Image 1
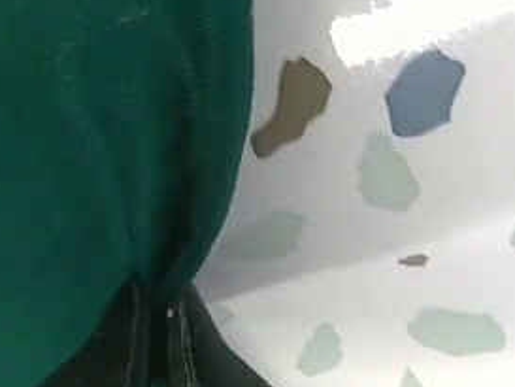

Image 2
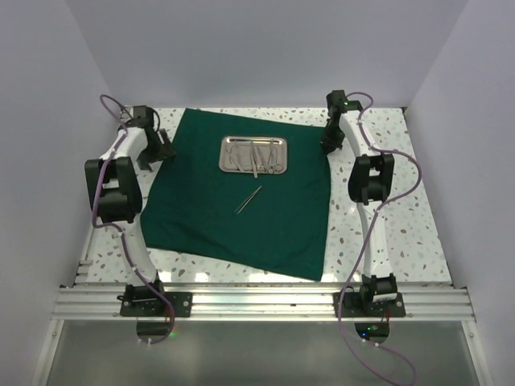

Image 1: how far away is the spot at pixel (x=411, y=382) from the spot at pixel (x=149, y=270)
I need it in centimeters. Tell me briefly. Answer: Around 6.6 cm, point to point.
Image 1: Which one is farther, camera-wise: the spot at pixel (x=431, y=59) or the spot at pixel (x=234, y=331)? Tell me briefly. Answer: The spot at pixel (x=234, y=331), by depth.
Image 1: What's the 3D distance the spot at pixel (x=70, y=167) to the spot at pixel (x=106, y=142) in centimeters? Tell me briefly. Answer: approx 0.8 cm
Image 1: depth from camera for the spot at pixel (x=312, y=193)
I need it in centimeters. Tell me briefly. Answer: 13.8 cm or so.
